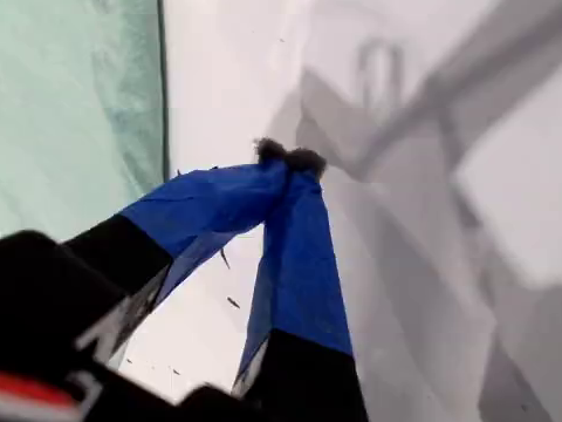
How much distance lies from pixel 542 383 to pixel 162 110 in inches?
6.23

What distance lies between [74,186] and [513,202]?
0.246 meters

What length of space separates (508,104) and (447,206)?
3.1cm

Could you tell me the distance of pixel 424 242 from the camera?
159mm

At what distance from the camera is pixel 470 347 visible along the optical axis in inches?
6.35

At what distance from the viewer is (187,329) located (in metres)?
0.277

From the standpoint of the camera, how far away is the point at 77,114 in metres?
0.281

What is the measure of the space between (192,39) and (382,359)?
0.408 ft

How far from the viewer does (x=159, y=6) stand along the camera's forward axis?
0.201 metres

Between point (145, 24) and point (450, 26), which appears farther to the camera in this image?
point (145, 24)

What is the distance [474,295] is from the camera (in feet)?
0.506

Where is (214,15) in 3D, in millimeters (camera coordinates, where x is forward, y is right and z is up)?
(184, -21, 62)

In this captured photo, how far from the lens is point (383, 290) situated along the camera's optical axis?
17.7 centimetres

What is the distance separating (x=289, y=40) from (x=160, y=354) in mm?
200

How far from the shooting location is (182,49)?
7.96 inches

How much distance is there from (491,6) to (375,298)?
92 mm

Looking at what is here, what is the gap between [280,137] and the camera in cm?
18.4

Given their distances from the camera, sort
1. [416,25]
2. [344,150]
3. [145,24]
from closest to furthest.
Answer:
[416,25] < [344,150] < [145,24]

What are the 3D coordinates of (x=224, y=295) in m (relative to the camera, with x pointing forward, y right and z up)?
(0.243, -0.024, -0.036)

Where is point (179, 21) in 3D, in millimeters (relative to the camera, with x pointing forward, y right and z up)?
(198, -35, 65)

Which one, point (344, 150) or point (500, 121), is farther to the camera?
point (344, 150)

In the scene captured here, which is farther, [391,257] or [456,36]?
[391,257]

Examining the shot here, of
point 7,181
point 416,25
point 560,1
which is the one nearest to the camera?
point 560,1
